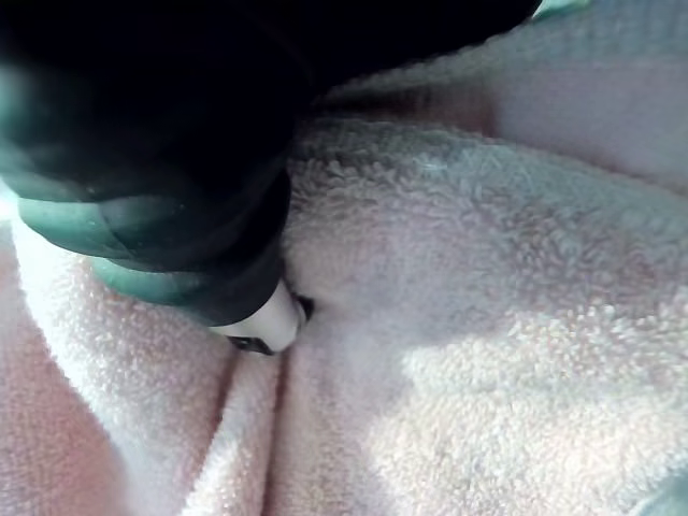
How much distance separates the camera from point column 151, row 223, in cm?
6.2
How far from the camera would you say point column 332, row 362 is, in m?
0.095
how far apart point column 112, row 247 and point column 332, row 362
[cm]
6.2
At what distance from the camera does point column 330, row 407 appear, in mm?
95
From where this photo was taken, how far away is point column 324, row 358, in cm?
9.5
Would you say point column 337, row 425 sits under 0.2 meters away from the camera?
Yes.
